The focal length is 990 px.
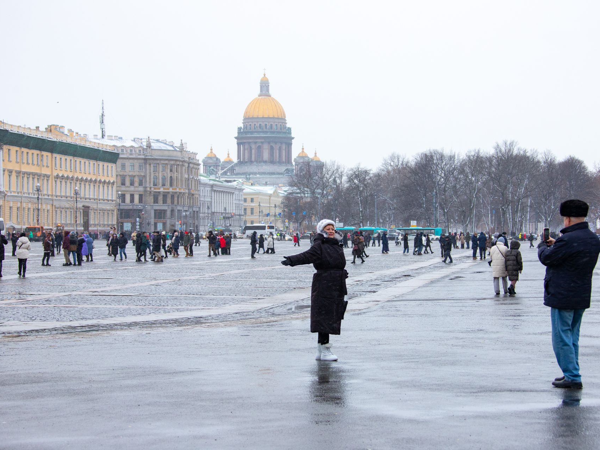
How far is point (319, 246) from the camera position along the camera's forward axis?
413 inches

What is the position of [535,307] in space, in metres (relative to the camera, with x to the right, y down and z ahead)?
(4.11, 1.43, 17.26)

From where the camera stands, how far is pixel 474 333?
12.9 metres

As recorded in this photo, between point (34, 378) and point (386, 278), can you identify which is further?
point (386, 278)

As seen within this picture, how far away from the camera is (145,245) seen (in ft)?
143

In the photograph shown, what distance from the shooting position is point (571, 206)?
28.1 ft

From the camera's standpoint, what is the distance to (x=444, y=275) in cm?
3135

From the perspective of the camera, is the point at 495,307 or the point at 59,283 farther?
the point at 59,283

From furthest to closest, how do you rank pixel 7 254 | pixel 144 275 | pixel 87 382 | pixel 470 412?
pixel 7 254
pixel 144 275
pixel 87 382
pixel 470 412

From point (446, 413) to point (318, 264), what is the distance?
3.40m

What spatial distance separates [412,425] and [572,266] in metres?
2.43

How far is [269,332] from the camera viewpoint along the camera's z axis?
1365cm

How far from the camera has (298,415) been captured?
7407 millimetres

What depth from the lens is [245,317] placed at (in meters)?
16.3

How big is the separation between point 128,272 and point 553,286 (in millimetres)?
25605

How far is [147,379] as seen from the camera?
30.4 ft

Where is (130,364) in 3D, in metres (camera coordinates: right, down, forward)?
(-1.76, 1.45, 10.32)

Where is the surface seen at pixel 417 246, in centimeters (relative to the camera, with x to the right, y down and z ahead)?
(700, 131, 5882)

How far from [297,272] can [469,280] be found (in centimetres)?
675

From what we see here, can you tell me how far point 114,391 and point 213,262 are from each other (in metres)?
35.6

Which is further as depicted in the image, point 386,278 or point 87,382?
point 386,278

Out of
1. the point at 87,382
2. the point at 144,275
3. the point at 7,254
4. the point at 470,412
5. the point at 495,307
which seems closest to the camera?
the point at 470,412

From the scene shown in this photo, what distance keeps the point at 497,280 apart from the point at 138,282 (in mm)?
10610
